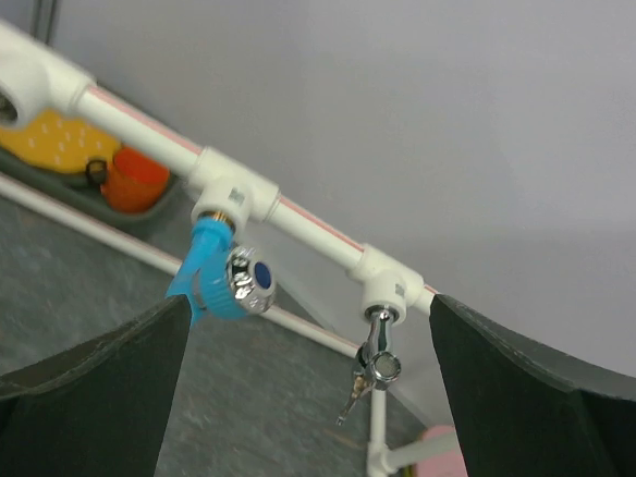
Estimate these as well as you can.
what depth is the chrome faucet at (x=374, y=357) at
About 28.6 cm.

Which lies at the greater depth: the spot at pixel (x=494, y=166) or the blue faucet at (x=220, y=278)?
The spot at pixel (x=494, y=166).

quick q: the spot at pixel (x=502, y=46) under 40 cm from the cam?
No.

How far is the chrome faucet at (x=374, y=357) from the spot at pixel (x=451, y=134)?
About 40.9 cm.

